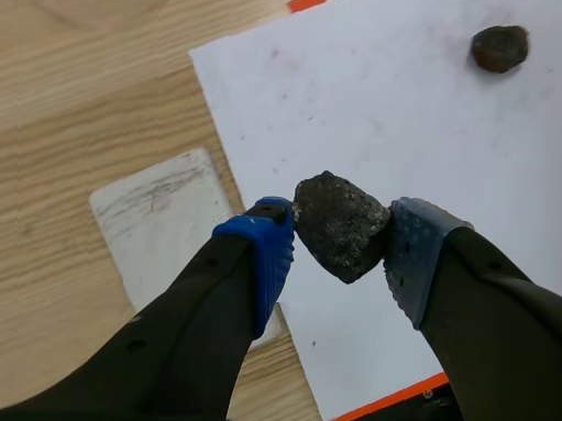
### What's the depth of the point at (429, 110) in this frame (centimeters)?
~22 cm

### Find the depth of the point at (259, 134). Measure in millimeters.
~226 mm

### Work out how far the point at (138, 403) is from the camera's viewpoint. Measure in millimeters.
~65 mm

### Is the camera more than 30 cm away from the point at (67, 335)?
no

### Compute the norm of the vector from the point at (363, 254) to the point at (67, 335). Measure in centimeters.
~17 cm

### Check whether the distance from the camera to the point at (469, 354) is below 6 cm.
no

